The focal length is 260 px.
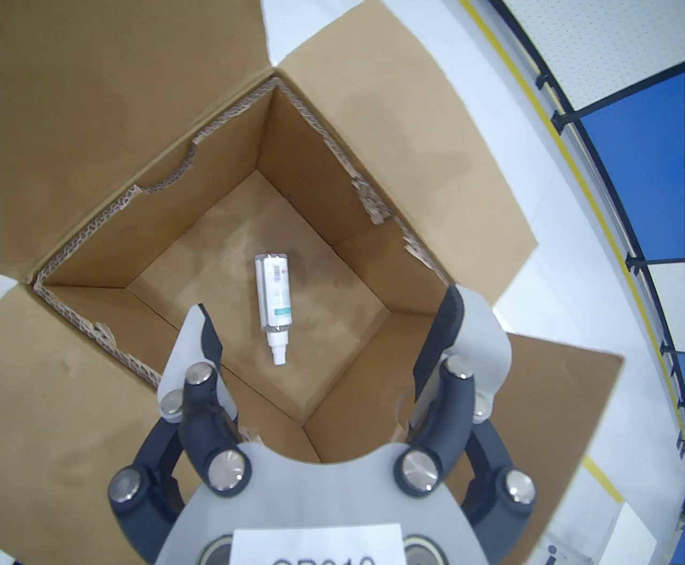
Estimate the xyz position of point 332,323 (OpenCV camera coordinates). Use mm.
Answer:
(-3, 60, 377)

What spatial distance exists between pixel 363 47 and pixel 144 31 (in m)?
0.177

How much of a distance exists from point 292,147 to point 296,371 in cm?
27.6

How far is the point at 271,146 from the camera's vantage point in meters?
0.270

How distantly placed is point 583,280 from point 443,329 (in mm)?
2567

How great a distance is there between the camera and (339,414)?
316 millimetres

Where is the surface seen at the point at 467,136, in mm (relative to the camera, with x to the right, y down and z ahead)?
(131, -143, 241)

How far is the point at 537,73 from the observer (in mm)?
1630

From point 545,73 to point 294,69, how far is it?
7.930 feet

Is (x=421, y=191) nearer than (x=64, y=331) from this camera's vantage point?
No

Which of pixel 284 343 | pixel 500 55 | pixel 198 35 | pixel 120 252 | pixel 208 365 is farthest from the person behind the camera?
pixel 500 55

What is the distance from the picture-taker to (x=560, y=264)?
1.736 meters

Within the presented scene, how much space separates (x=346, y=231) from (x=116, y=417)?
10.15 inches

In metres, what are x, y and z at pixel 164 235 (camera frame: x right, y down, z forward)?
(-0.174, -0.049, 0.262)

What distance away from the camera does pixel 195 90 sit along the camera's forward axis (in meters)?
0.144

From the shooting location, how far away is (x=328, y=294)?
37.5 centimetres

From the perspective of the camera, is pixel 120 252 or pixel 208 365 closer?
pixel 208 365

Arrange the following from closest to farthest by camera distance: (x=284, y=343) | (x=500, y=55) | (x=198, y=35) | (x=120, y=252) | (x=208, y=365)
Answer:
1. (x=208, y=365)
2. (x=198, y=35)
3. (x=120, y=252)
4. (x=284, y=343)
5. (x=500, y=55)

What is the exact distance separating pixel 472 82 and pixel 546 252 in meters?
1.194

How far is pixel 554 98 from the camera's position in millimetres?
1691

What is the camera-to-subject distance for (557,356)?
0.665ft

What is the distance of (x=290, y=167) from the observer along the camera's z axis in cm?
27.9

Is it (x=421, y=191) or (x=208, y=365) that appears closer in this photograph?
(x=208, y=365)
